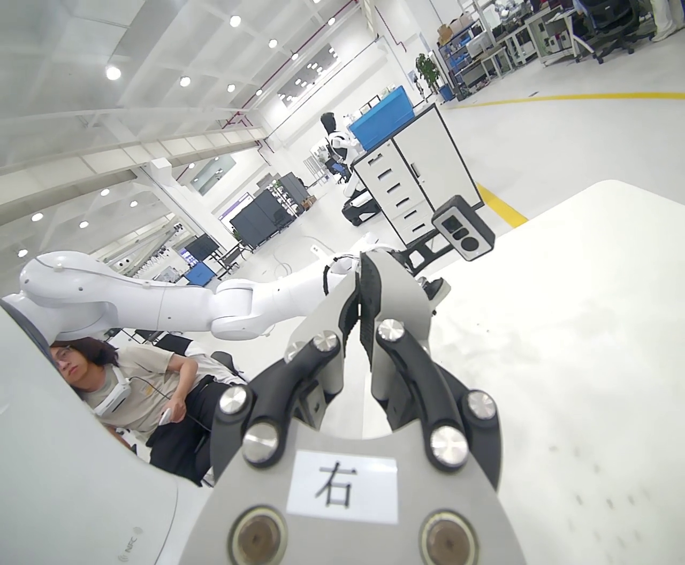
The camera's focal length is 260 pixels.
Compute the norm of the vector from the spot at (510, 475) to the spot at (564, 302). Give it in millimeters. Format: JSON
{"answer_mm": 245}

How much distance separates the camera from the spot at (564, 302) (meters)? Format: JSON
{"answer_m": 0.360}

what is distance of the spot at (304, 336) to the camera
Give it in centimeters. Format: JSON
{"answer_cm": 9.2}

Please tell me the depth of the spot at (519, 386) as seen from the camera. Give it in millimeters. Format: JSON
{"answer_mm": 321}

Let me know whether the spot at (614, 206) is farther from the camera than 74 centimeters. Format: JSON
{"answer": false}

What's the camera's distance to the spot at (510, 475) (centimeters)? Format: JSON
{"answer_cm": 26.0}

